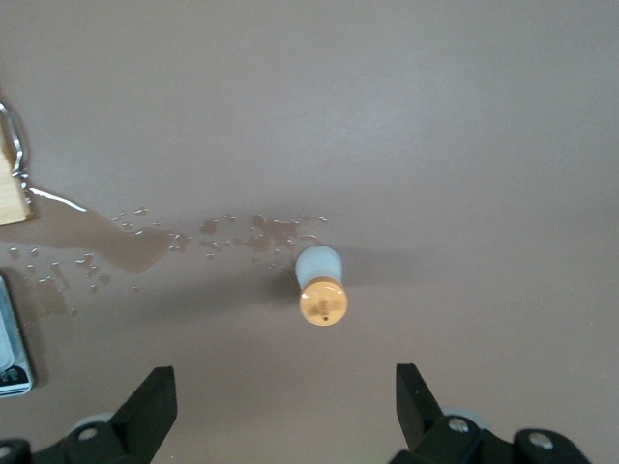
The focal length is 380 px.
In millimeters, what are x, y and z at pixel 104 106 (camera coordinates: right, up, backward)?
(-295, 181, -530)

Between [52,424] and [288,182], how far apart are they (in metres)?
0.564

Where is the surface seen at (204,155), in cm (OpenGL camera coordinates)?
(-15.6, 11.4, -54.5)

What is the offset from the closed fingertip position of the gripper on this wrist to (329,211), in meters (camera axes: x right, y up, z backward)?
(0.037, 0.093, -0.400)

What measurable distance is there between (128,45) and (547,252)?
0.692 meters

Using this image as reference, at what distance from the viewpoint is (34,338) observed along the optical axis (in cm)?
58.9

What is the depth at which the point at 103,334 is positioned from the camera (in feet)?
1.939

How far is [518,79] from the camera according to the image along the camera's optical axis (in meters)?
0.533

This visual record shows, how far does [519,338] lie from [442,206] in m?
0.260

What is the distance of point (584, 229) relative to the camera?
0.575 meters

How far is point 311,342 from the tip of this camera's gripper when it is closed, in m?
0.452

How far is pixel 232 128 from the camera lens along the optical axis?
1.767 ft

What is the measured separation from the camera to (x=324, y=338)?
1.969 ft

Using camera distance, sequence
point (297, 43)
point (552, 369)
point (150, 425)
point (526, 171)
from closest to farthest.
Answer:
point (150, 425)
point (297, 43)
point (526, 171)
point (552, 369)

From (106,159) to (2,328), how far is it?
295 mm

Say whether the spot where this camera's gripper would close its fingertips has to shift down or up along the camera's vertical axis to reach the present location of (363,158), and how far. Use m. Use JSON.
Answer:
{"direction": "up", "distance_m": 0.171}

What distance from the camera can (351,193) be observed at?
1.834 feet

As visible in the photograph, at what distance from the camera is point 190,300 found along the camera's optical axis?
22.97 inches

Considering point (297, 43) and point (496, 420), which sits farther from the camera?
point (496, 420)

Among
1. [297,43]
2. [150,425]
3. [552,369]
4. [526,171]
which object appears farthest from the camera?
[552,369]

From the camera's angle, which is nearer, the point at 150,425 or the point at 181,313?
the point at 150,425

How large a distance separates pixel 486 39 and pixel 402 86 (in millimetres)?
133

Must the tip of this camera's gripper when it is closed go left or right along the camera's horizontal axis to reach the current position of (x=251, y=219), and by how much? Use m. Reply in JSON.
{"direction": "left", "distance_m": 0.079}

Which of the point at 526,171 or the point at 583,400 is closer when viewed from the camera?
the point at 526,171

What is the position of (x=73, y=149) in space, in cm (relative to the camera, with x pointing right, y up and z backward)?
(-34.7, 12.3, -54.0)

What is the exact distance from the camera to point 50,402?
2.002 feet

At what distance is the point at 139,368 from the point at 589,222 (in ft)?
2.452
